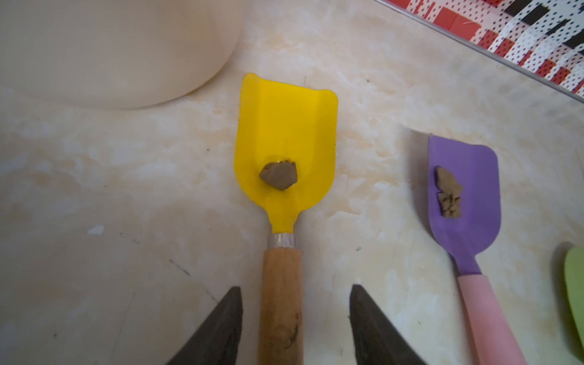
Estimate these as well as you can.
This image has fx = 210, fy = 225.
Would a move to the left bring the gripper in line with the purple blade @ (465,234)? Answer yes or no.

no

How much lateral travel brings the tool tip in line with the yellow hand trowel @ (286,130)? (Unit: cm)

Looks like 0.6 cm left.

What is the vertical displacement of the yellow hand trowel @ (286,130) from the gripper axis in the end effector's frame? (Unit: cm)

5.2 cm up.

